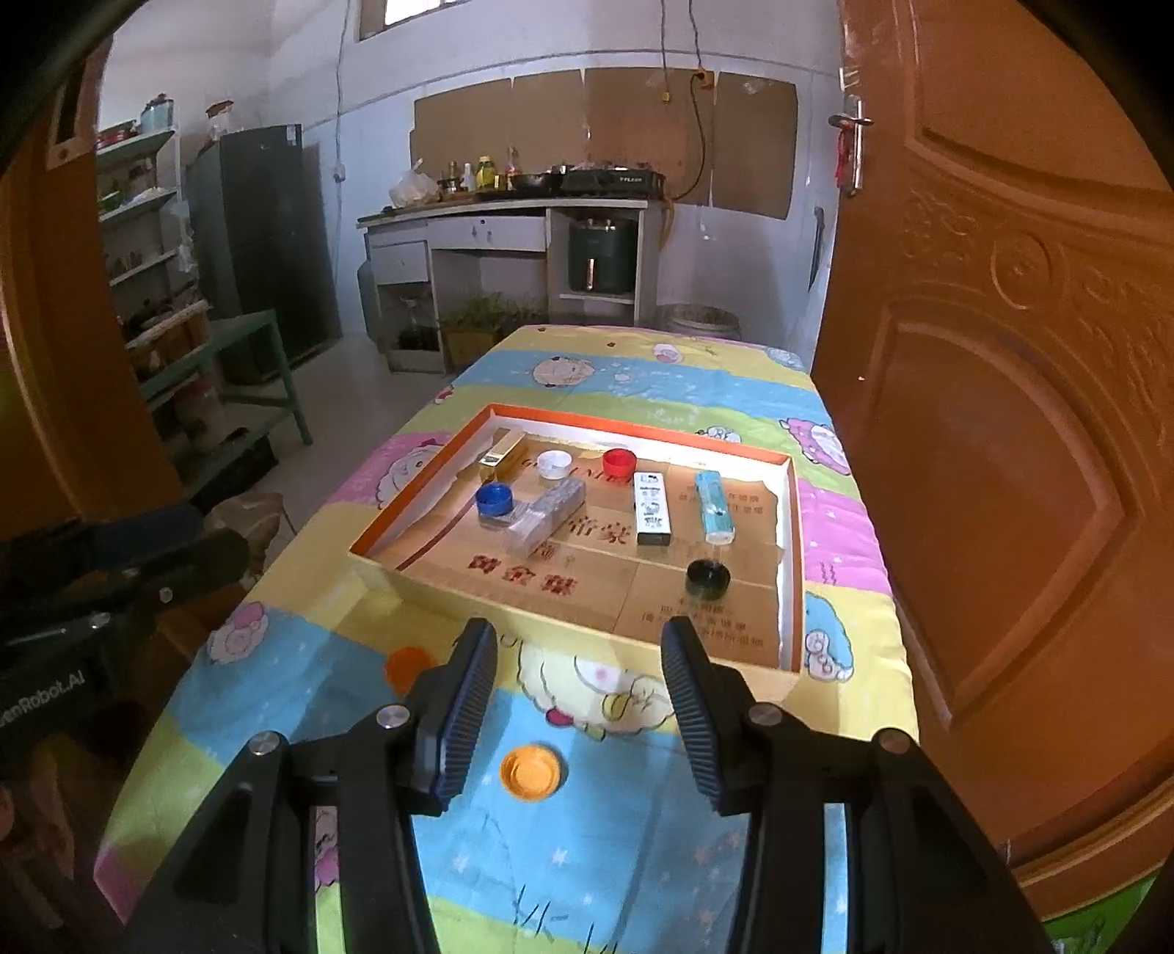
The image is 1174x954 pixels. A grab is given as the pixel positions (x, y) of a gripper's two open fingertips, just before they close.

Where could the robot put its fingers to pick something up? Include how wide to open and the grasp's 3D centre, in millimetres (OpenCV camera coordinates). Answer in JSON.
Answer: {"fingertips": [[465, 510], [525, 500]], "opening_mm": 51, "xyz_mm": [-73, -6, 368]}

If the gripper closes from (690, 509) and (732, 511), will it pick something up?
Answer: Yes

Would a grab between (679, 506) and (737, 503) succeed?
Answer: Yes

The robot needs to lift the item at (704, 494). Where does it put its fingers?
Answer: [[686, 509], [735, 512]]

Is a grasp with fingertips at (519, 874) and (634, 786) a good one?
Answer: No

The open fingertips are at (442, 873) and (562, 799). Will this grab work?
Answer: No

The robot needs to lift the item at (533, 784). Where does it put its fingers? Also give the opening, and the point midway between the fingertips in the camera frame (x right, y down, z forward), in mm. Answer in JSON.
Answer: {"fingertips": [[483, 790], [579, 758]], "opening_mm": 54, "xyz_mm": [-27, 137, 205]}

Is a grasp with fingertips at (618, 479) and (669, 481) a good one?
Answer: No

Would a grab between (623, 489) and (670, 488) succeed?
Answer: Yes

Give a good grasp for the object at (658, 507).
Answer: [[621, 512], [677, 512]]

